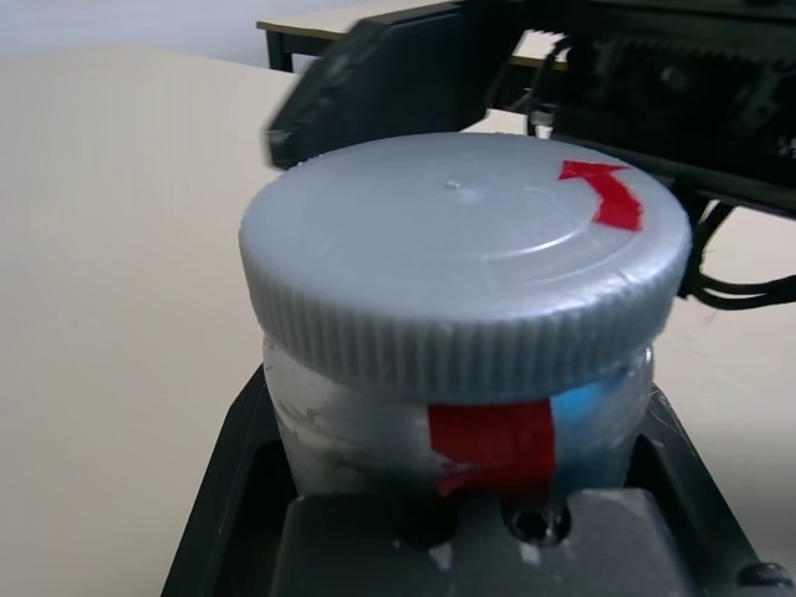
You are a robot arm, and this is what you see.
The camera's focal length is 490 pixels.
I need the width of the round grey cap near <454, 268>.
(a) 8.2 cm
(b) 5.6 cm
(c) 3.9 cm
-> (b)
